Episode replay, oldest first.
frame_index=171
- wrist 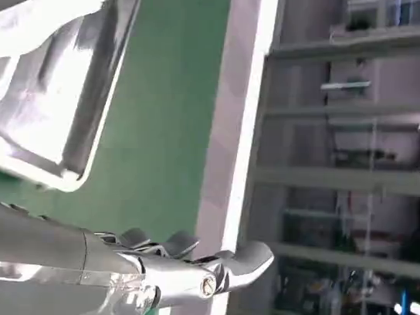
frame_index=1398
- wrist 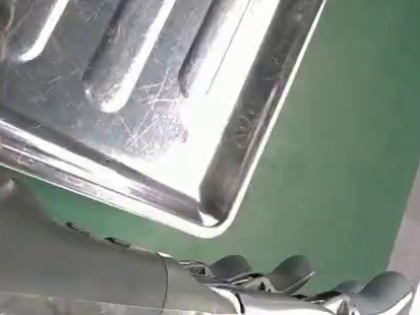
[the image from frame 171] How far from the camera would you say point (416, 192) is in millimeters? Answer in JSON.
{"estimate_mm": 2410}
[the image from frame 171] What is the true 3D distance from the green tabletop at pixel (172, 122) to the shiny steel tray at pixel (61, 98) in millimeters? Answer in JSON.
{"estimate_mm": 324}
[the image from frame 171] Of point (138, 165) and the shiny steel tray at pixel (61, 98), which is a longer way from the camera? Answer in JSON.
{"estimate": "point (138, 165)"}
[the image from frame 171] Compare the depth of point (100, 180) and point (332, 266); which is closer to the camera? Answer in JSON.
{"estimate": "point (100, 180)"}
